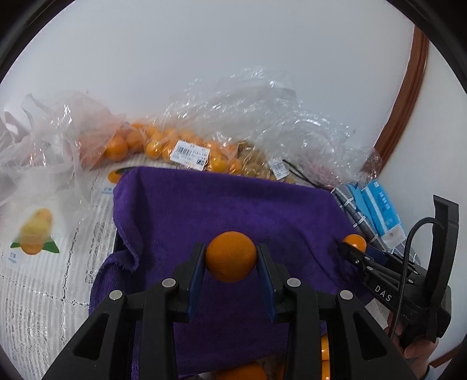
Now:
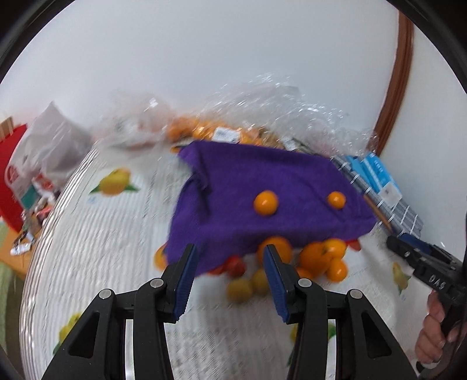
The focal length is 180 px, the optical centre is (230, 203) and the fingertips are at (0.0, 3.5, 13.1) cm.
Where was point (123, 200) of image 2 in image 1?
[41, 264]
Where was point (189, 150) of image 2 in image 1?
[122, 186]
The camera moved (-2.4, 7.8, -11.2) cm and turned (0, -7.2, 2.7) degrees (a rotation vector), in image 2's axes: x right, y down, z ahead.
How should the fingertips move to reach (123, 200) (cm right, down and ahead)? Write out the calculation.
Same point in image 1: (41, 264)
Lens distortion: too large to triangulate
Depth ≈ 23.3 cm
Right of the camera ≈ -15.9 cm
Down from the camera ≈ -0.4 cm
Offset = (right, down, depth) - fingertips = (-15.9, -0.4, 23.3) - (0.0, 3.5, 13.1) = (-15.9, -3.9, 10.2) cm
Between the fingers? no
